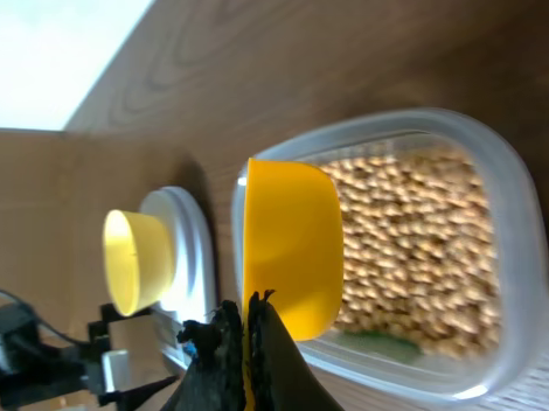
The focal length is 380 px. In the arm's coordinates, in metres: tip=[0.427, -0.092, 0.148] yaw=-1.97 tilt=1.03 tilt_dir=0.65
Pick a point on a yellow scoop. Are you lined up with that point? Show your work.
Yellow scoop: at (292, 263)
Spot straight below the gripper: (310, 321)
Offset right in the picture ≈ -0.005 m
Offset up in the picture ≈ 0.016 m
Picture right, in the arm's axes = (cos(yaw), sin(yaw)) = (cos(-1.97), sin(-1.97)) = (-0.389, -0.921)
Picture up, in the arm's axes = (-sin(yaw), cos(yaw)) = (0.921, -0.389)
Move = offset right · picture right + offset up · picture up = -0.005 · (-0.389, -0.921) + 0.016 · (0.921, -0.389) = (0.017, -0.002) m
Target = tip + move = (0.427, -0.092) + (0.017, -0.002) = (0.444, -0.094) m
Distance to move = √(0.017² + (-0.002)²) = 0.017 m
Lined up (within 0.02 m)? 0.017 < 0.02, so yes
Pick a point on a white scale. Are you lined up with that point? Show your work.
White scale: at (188, 300)
Spot straight below the gripper: (310, 321)
Offset right in the picture ≈ -0.298 m
Offset up in the picture ≈ -0.073 m (measured in the arm's xy plane; from this camera angle, the point appears above the landing spot)
Picture right, in the arm's axes = (cos(yaw), sin(yaw)) = (cos(-1.97), sin(-1.97)) = (-0.389, -0.921)
Picture up, in the arm's axes = (-sin(yaw), cos(yaw)) = (0.921, -0.389)
Move = offset right · picture right + offset up · picture up = -0.298 · (-0.389, -0.921) + (-0.073) · (0.921, -0.389) = (0.049, 0.303) m
Target = tip + move = (0.427, -0.092) + (0.049, 0.303) = (0.476, 0.211) m
Distance to move = √(0.049² + 0.303²) = 0.307 m
Lined up (within 0.02 m)? 0.307 ≥ 0.02, so no
